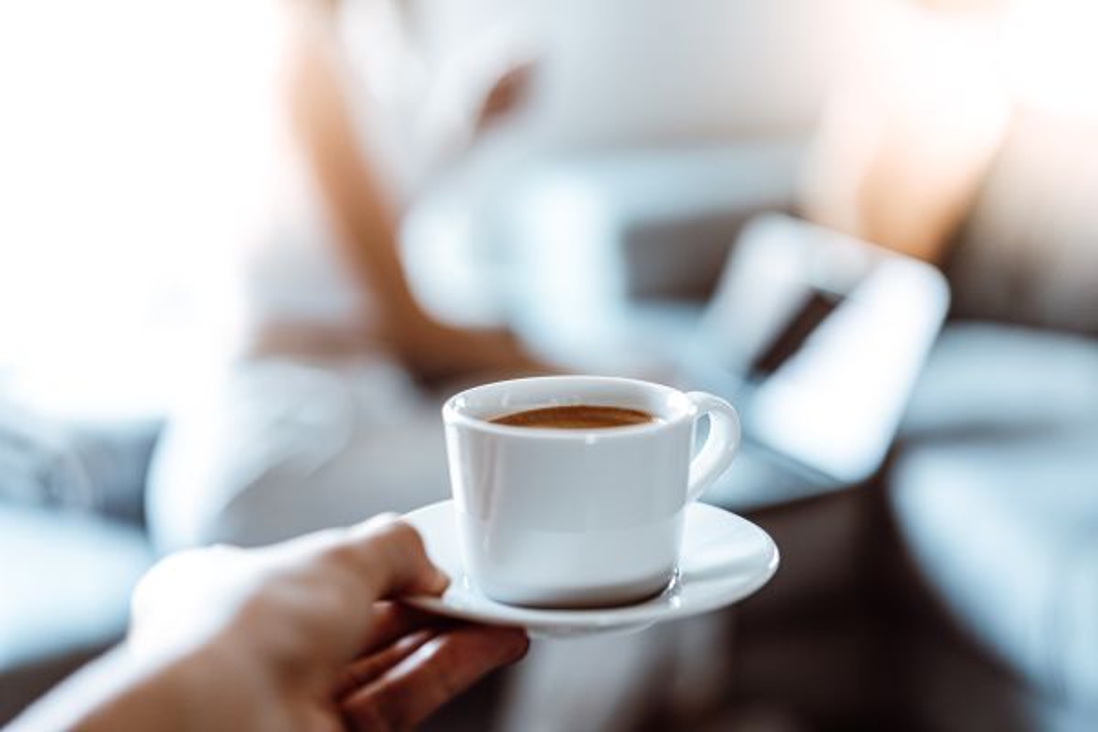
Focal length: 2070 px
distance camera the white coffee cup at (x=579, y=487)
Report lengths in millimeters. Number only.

679

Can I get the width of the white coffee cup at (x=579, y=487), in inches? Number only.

3

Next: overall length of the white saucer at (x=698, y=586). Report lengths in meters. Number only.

0.13

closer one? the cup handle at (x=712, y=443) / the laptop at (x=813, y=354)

cup handle

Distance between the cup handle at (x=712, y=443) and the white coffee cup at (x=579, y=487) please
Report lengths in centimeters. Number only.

9

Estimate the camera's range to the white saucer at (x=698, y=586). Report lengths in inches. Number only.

28

